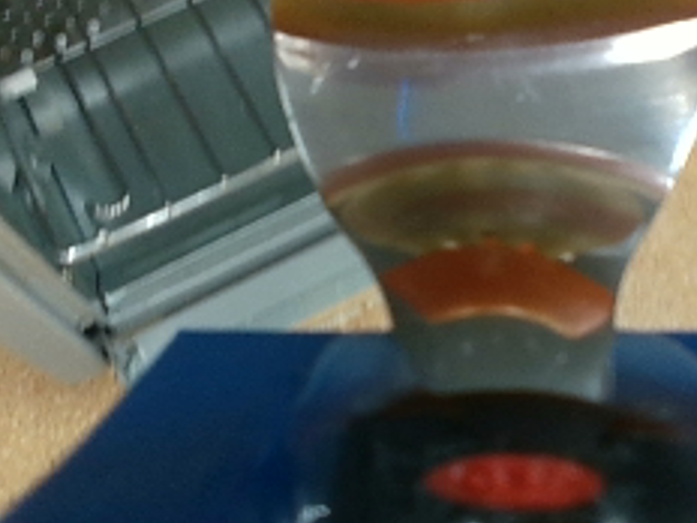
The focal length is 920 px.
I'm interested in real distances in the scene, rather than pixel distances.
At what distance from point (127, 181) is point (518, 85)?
21.4cm

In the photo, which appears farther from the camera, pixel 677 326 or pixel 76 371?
pixel 677 326

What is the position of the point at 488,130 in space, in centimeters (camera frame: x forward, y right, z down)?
(9.0, 1.4, -1.3)

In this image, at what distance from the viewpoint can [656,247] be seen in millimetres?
396

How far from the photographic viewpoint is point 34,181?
290mm

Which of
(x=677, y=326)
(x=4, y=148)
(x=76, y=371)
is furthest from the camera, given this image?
(x=677, y=326)

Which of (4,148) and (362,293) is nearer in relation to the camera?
(4,148)

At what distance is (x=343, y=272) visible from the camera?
0.331 meters

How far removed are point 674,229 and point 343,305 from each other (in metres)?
0.162

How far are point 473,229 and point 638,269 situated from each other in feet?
1.058

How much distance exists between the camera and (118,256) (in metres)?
0.321

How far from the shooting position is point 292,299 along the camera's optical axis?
330 mm

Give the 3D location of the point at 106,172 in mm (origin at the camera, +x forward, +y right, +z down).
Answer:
(288, -74, -27)

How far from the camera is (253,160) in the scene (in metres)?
0.280

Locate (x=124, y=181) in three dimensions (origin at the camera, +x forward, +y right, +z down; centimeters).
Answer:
(28.6, -6.8, -2.4)

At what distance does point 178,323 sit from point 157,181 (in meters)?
0.064

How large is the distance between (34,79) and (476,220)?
284mm

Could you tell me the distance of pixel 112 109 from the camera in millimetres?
296

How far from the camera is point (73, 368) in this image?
31.6 centimetres

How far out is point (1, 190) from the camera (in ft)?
0.871

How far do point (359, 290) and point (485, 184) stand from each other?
0.241m

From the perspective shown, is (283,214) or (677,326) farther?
(677,326)

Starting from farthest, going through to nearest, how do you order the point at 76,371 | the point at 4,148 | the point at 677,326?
the point at 677,326 → the point at 76,371 → the point at 4,148
